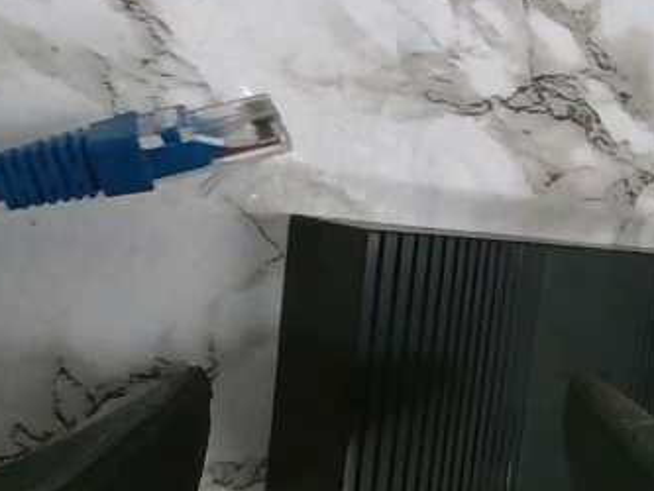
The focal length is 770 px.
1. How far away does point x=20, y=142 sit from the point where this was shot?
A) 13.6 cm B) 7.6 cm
A)
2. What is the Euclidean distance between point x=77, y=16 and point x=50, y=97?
1.5 cm
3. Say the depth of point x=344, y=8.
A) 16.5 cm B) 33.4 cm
A)
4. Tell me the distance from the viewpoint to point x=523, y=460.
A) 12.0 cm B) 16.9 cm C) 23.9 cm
B)
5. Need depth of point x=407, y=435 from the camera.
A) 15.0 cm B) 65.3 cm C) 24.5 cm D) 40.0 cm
A)
